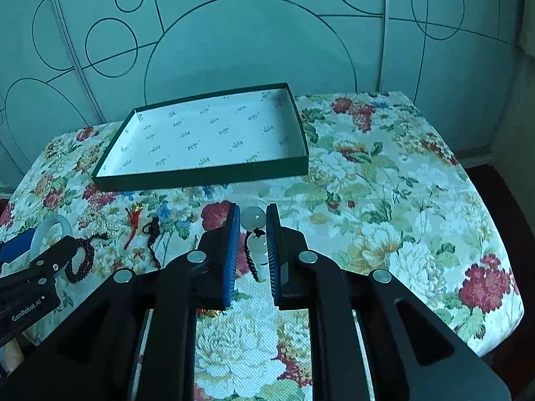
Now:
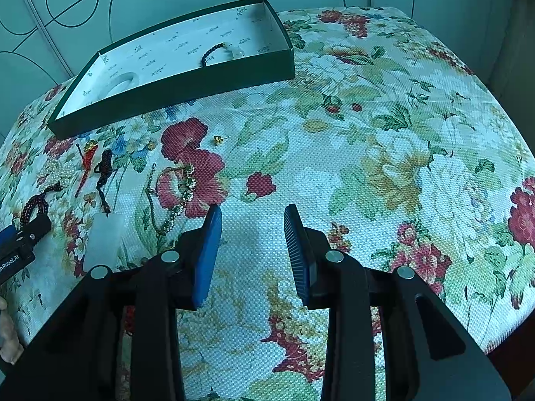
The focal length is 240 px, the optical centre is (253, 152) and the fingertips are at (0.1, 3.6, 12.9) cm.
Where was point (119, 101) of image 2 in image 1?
[164, 176]
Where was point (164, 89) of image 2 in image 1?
[201, 173]
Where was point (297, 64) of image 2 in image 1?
[311, 160]
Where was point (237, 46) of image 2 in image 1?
[262, 134]
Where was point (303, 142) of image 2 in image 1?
[308, 231]
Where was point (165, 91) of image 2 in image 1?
[202, 174]
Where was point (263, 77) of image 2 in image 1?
[283, 173]
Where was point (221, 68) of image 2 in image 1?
[250, 165]
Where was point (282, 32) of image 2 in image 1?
[299, 126]
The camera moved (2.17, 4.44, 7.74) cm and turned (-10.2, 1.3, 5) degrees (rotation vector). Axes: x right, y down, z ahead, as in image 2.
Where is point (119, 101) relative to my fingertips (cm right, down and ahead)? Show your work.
In image 1: (164, 176)
Lens distortion: too large to triangulate
Depth by eye ~ 23.1 cm
Right of the camera ~ -14.8 cm
Down from the camera ~ -5.6 cm
From the fingertips = (right, down, depth) - fingertips = (-14.8, -5.6, 23.1) - (0.1, 3.6, 12.9) = (-14.9, -9.2, 10.2) cm
Between the fingers? no
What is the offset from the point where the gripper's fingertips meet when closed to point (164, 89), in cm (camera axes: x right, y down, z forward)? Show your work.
In image 1: (201, 173)
Lens distortion: too large to triangulate
Depth by eye ~ 22.9 cm
Right of the camera ~ -9.2 cm
Down from the camera ~ -6.5 cm
From the fingertips = (right, down, depth) - fingertips = (-9.2, -6.5, 22.9) - (0.1, 3.6, 12.9) = (-9.3, -10.1, 10.0) cm
Between the fingers? no
